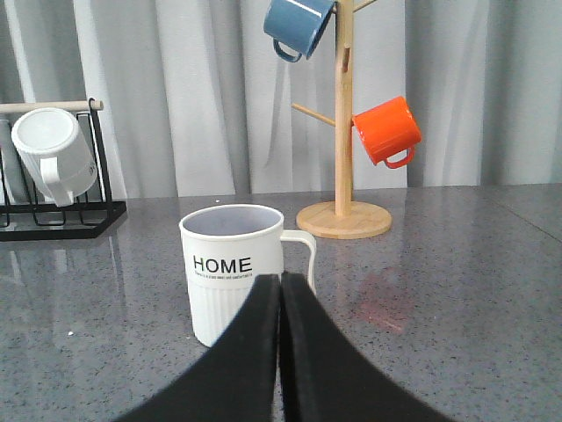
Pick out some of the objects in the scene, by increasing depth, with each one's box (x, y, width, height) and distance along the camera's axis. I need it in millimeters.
- white mug: [179, 204, 137, 142]; 308 mm
- blue mug: [263, 0, 72, 62]; 524 mm
- white mug: [11, 107, 86, 100]; 543 mm
- orange mug: [353, 97, 69, 72]; 553 mm
- wooden mug tree: [292, 0, 100, 239]; 604 mm
- black wire dish rack: [0, 98, 126, 143]; 660 mm
- white curtain: [0, 0, 562, 198]; 741 mm

